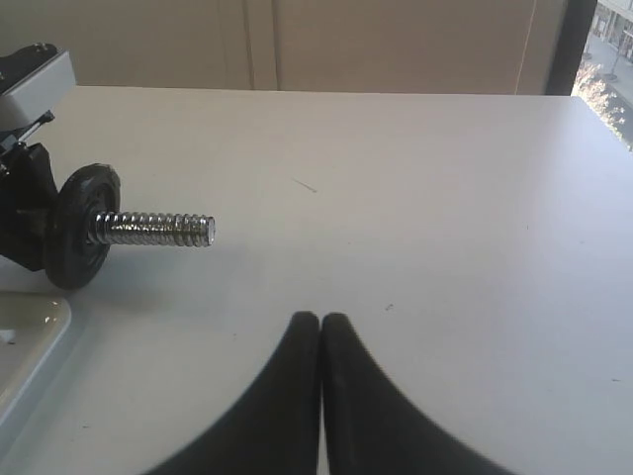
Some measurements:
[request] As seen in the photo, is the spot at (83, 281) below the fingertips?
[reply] no
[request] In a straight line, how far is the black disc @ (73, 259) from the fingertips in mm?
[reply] approximately 242mm
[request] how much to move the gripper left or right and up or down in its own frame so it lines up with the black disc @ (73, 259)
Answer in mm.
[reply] left by 151mm, down by 59mm
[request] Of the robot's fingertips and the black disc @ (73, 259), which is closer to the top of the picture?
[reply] the black disc @ (73, 259)
